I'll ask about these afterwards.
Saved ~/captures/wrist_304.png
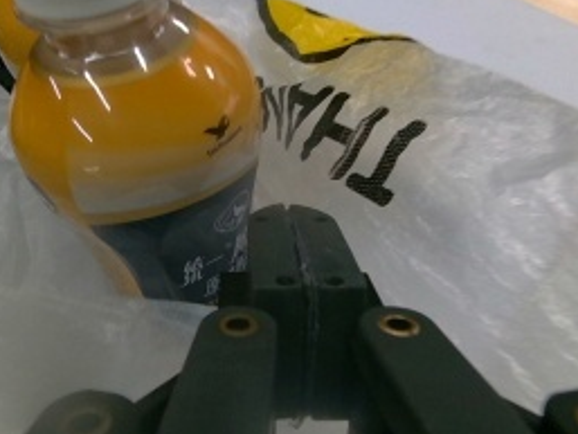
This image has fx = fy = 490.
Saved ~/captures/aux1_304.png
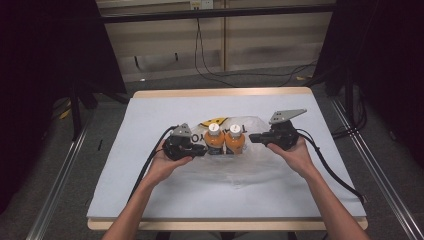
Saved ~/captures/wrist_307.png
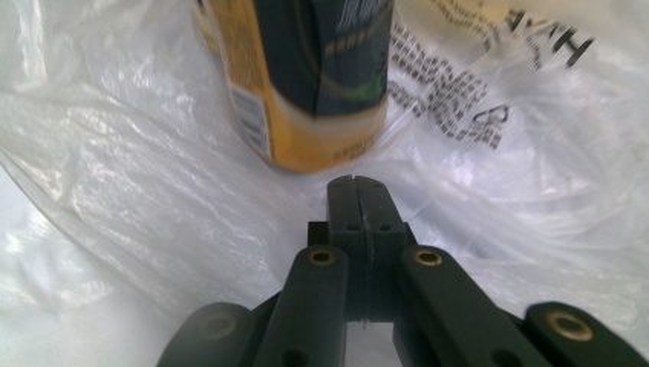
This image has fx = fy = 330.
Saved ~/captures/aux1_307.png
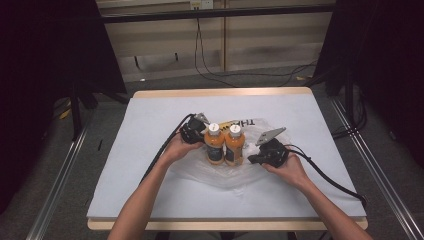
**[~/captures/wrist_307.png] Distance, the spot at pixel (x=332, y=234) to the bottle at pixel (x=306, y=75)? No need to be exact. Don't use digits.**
Four centimetres

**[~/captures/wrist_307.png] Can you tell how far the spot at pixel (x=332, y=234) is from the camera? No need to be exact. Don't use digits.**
Eight centimetres

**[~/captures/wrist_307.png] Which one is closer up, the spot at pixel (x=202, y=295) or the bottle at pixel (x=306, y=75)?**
The bottle at pixel (x=306, y=75)

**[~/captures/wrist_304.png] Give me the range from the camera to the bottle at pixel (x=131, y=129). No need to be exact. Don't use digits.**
Nine centimetres

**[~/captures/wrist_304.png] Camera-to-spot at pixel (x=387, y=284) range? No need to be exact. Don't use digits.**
Twenty-two centimetres

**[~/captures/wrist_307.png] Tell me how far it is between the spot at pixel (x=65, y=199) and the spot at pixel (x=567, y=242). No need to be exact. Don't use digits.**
Twenty centimetres

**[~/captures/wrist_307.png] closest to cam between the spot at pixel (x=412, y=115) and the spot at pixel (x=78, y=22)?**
The spot at pixel (x=412, y=115)

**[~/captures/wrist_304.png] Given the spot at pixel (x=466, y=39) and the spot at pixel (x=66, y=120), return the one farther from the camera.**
The spot at pixel (x=466, y=39)

